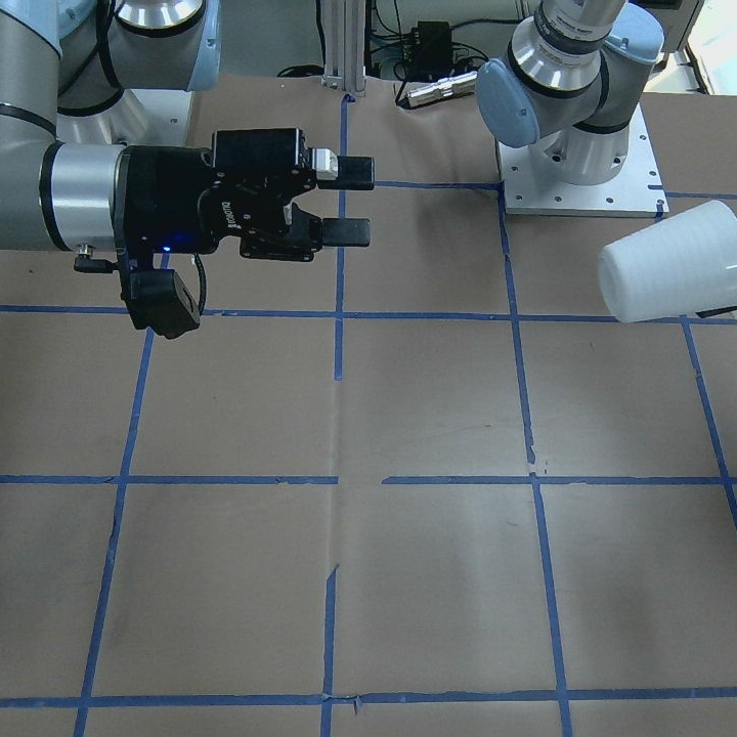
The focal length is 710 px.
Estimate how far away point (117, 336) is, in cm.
93.8
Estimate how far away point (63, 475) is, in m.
0.838
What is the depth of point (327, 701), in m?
0.735
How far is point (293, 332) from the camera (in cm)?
95.0
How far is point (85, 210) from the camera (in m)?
0.481
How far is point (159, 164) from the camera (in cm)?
48.3
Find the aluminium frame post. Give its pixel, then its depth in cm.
(343, 20), 109.2 cm
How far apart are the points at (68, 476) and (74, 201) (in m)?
0.462
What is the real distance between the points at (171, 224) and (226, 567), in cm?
44.4
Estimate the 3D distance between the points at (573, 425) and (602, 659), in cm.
27.8
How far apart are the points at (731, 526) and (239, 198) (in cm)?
68.5
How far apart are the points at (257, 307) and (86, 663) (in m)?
0.472
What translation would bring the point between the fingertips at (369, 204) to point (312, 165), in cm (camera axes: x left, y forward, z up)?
3.5, -6.0, 1.1
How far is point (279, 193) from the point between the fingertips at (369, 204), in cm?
7.6
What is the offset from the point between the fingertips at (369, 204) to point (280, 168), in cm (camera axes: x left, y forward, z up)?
5.3, -7.4, 0.5
